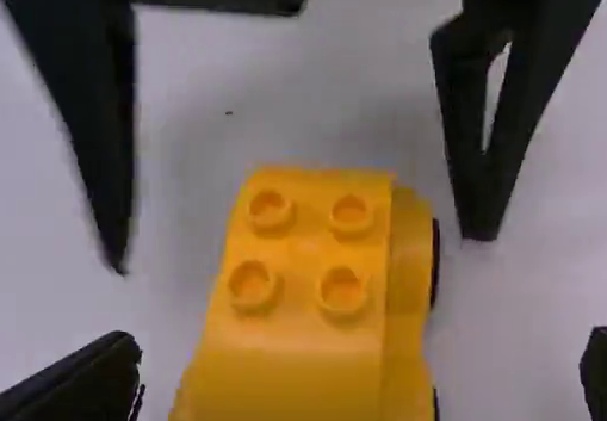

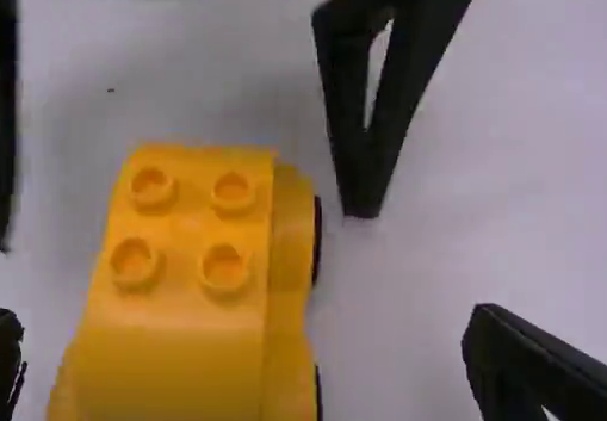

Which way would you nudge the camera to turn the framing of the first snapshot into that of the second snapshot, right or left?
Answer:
right
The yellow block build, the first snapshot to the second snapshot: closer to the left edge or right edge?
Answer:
left edge
